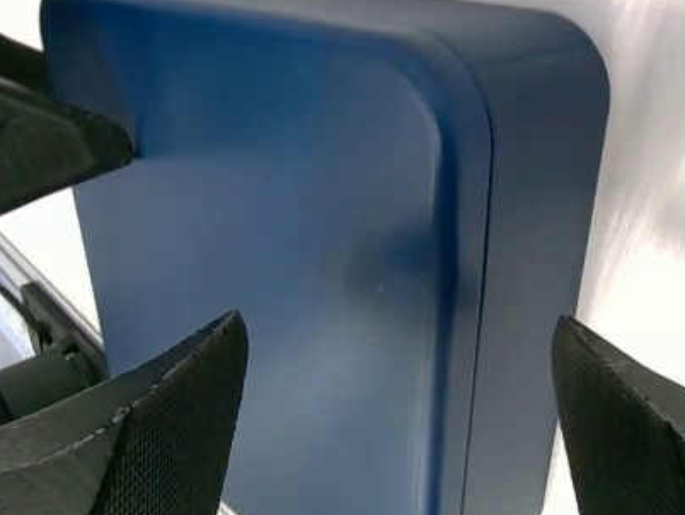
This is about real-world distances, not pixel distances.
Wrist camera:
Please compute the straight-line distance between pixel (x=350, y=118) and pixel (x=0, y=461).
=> approx. 9.2 centimeters
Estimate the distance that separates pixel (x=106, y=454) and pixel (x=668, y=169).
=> approx. 13.7 centimeters
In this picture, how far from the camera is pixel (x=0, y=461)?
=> approx. 6.9 centimeters
